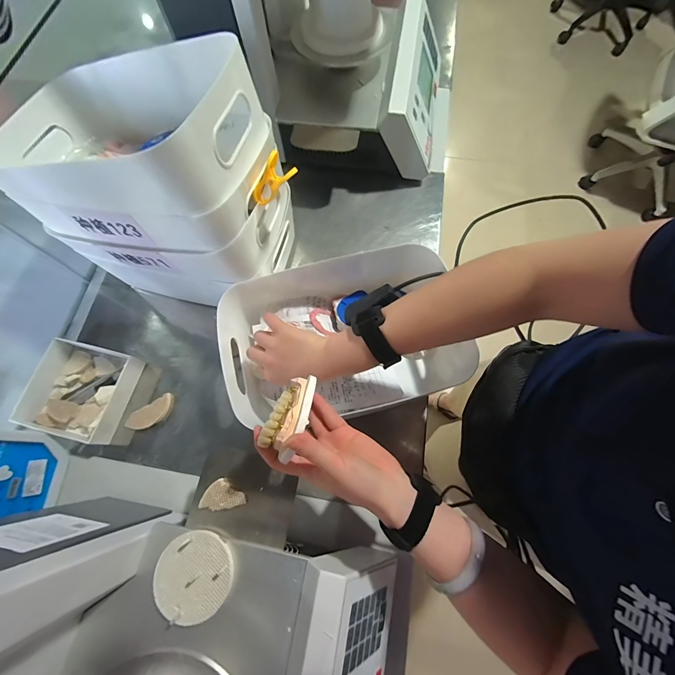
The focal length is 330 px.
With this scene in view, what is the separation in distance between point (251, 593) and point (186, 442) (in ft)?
0.748

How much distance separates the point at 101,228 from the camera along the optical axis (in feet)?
1.269

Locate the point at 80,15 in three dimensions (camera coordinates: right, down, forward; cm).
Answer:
(-62.1, -77.8, 79.4)

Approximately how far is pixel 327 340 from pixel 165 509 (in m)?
0.324

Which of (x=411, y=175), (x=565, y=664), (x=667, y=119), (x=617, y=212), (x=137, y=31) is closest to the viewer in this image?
(x=565, y=664)

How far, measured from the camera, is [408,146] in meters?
0.559

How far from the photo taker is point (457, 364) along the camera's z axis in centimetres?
46.8

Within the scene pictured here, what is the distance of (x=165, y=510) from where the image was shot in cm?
43.9

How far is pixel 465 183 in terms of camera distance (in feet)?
5.323

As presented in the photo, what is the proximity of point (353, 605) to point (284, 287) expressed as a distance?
1.251ft

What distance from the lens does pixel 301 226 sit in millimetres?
605

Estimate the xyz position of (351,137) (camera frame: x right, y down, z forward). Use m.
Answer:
(0.022, -0.325, 0.536)

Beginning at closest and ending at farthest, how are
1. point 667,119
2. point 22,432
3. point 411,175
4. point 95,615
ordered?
1. point 95,615
2. point 22,432
3. point 411,175
4. point 667,119

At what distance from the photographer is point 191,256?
39.6cm

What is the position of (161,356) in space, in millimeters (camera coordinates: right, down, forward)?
(-285, 30, 533)

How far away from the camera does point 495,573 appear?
1.005 feet

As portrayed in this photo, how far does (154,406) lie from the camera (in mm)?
498

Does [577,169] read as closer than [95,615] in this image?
No

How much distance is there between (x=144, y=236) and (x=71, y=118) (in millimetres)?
247

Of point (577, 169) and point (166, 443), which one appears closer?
point (166, 443)

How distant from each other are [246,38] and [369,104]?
20.3cm

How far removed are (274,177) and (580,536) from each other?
0.439 metres
